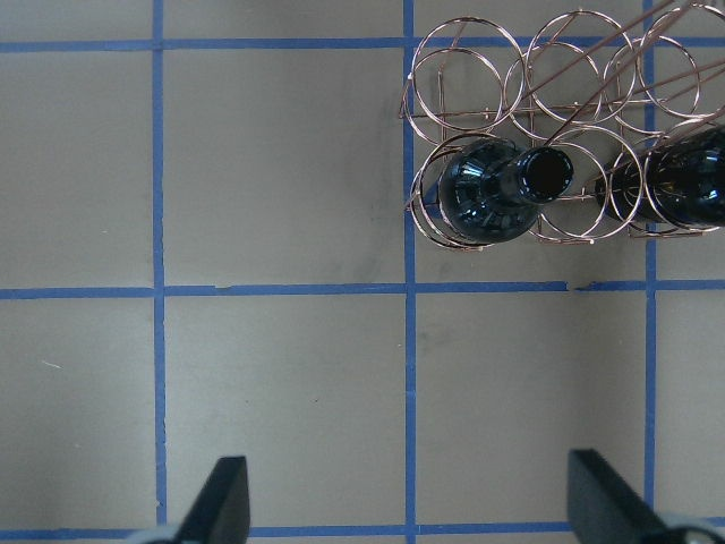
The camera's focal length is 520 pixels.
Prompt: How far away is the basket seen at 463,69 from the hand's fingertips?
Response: Roughly 442 mm.

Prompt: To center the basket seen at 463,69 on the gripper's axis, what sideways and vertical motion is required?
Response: Right: 83 mm, up: 223 mm.

